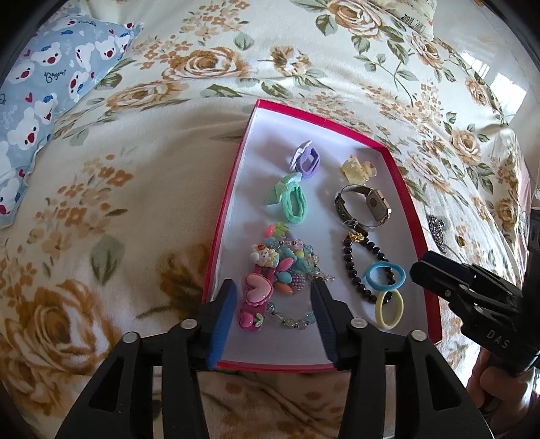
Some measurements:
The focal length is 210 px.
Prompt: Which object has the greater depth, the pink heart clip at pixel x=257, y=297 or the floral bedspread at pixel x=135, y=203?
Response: The floral bedspread

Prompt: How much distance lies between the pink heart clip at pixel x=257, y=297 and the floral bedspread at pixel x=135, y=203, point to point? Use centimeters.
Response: 15.6cm

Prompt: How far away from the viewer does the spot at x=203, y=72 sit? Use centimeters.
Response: 32.5cm

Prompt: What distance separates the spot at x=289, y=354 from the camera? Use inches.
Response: 5.0in

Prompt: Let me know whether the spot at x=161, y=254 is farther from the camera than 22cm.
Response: No

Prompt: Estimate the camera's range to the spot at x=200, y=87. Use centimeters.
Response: 30.5cm

